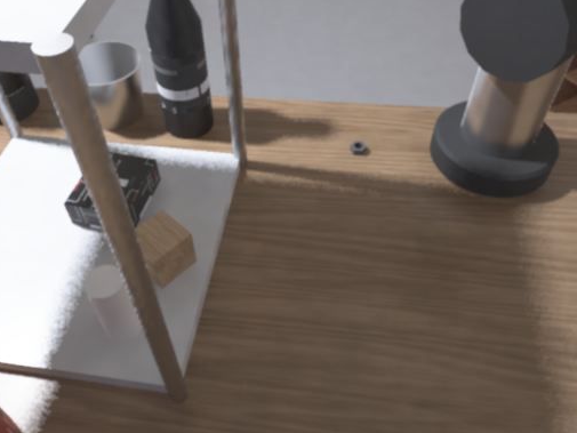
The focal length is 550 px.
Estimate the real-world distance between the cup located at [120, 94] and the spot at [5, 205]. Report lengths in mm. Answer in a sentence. The direct distance between the cup located at [120, 94] and the spot at [5, 205] works out to 176 mm.
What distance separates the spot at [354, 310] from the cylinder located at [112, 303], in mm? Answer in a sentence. The distance of the spot at [354, 310] from the cylinder located at [112, 303] is about 216 mm.
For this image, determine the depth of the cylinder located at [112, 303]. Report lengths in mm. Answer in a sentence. The estimated depth of the cylinder located at [112, 303] from the camera is 423 mm.
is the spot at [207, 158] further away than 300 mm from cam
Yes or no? Yes.
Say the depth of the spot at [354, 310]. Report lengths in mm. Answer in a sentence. The camera sees the spot at [354, 310] at a depth of 511 mm.
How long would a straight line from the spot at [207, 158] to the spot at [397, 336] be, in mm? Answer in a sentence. Taking depth into account, the spot at [207, 158] and the spot at [397, 336] are 282 mm apart.
